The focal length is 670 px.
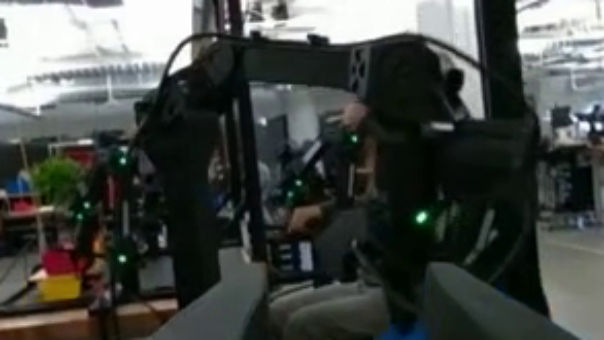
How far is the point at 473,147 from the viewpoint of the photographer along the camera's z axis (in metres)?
0.574

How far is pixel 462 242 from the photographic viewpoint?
58.2cm

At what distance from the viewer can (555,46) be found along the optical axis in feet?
16.863

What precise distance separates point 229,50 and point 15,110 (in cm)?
502.7

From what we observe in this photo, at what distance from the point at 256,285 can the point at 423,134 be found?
51.5cm

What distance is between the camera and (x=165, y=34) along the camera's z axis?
526.5 centimetres

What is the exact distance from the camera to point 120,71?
5218 mm

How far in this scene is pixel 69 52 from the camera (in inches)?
202.15

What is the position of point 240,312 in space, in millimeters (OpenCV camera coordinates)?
(-8, 18, 84)

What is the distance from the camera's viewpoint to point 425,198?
23.54 inches

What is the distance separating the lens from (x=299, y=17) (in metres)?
5.105

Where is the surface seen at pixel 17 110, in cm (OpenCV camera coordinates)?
(-223.5, -46.8, 521.5)

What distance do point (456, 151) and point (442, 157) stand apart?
0.015 meters

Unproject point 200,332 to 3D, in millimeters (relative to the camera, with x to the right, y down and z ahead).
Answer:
(-12, 19, 77)

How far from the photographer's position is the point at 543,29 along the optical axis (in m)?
5.115
